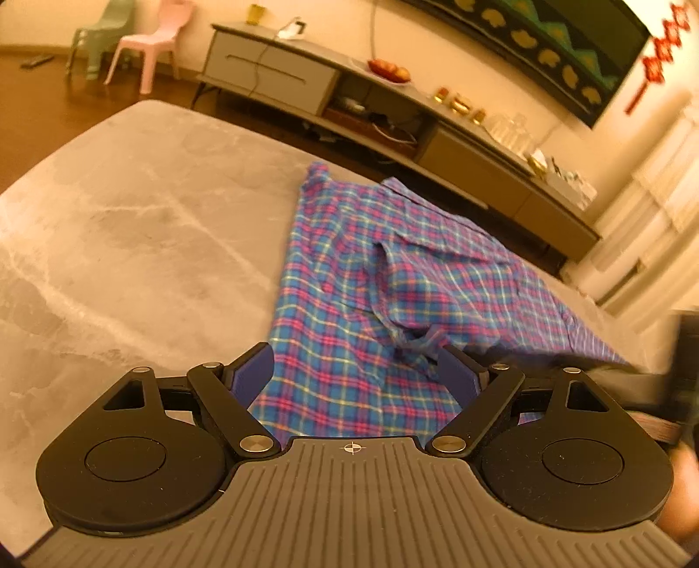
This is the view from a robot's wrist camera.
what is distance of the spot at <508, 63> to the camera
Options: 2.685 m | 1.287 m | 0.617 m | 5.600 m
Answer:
1.287 m
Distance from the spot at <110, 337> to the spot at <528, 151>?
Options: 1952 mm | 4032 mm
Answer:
1952 mm
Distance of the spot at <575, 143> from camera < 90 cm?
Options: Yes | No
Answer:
No
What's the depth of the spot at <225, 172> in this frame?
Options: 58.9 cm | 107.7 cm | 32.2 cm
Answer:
32.2 cm
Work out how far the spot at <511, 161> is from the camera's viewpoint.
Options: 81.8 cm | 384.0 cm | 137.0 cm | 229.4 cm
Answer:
137.0 cm
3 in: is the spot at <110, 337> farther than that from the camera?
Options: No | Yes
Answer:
Yes
